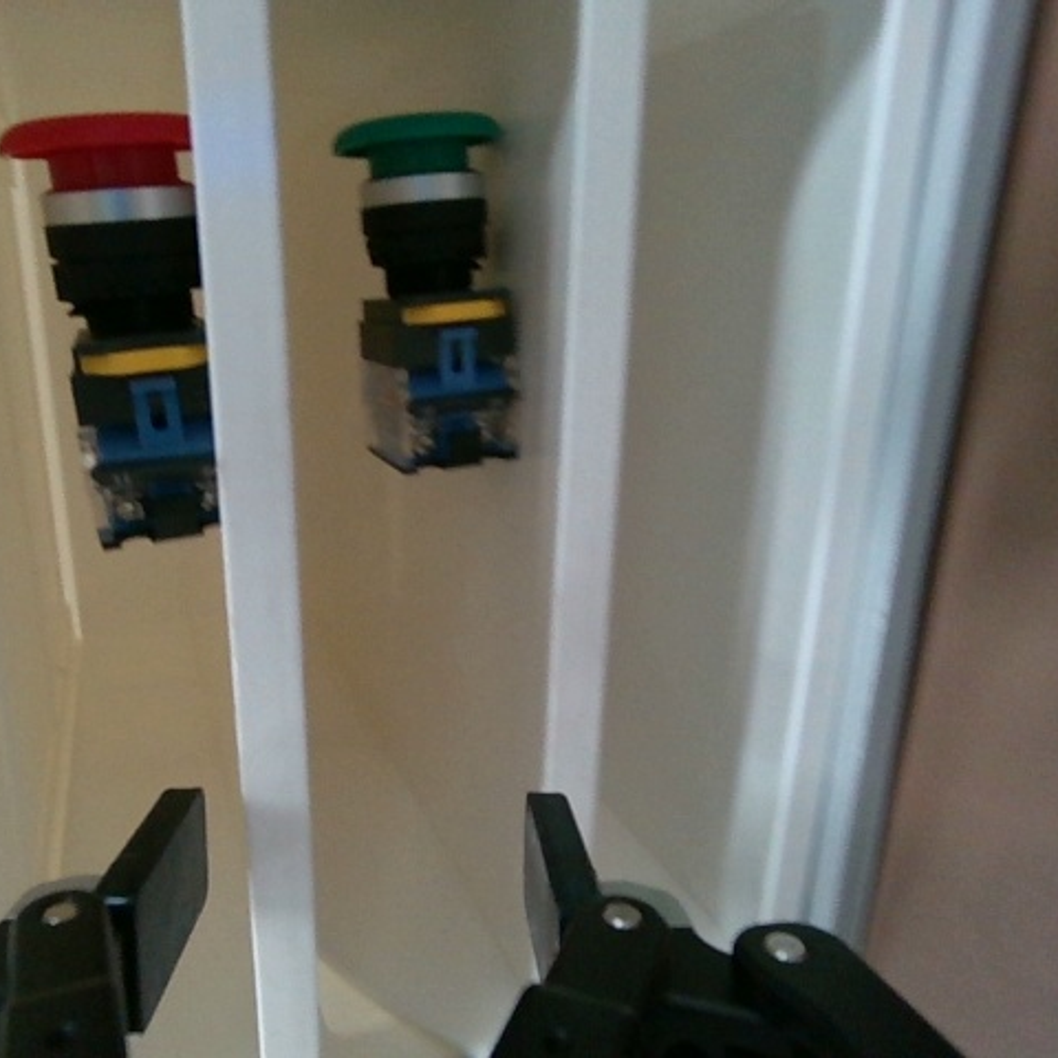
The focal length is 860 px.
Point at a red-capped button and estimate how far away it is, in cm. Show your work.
Pixel: (91, 153)
Edge pixels: (93, 116), (97, 188)
Span in pixels = sqrt((97 - 93)^2 + (188 - 116)^2) = 72 px
Actual span: about 1.2 cm
Depth = focal length * actual span / span in pixels = 860 * 1.2 / 72 = 14.3 cm
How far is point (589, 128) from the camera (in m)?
0.15
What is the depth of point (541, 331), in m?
0.17
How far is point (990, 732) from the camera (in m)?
0.18
